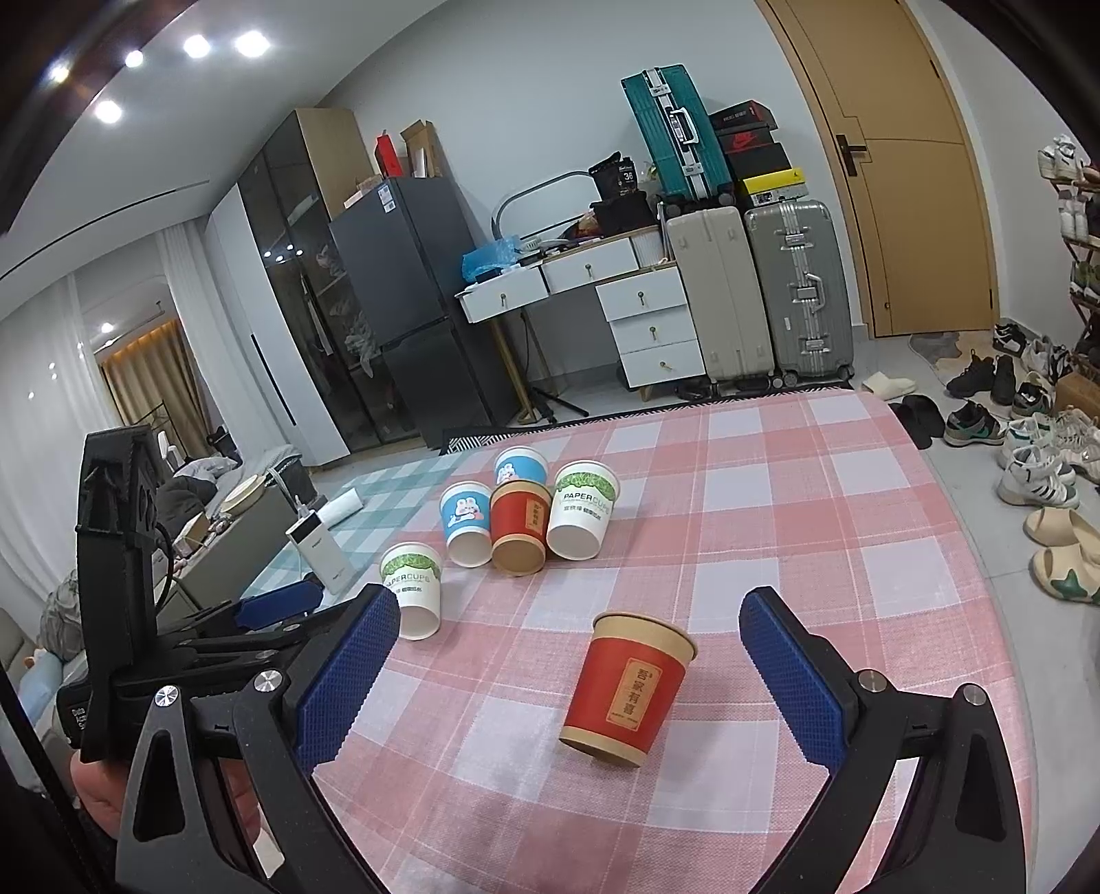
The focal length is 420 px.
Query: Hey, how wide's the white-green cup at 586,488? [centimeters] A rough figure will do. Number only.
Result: 6
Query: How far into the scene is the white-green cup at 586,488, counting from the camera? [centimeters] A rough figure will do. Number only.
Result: 42
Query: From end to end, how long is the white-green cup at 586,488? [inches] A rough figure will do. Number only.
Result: 4
